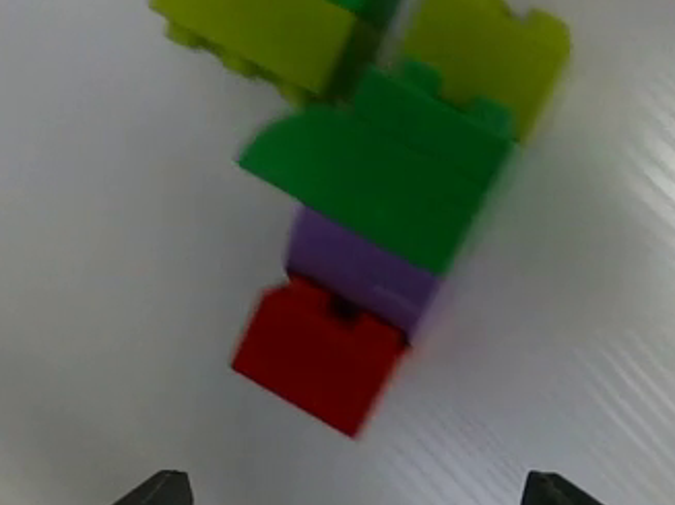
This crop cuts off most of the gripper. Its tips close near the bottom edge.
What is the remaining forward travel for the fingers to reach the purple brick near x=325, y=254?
Around 4.3 cm forward.
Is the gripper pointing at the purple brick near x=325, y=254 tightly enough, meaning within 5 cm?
Yes.
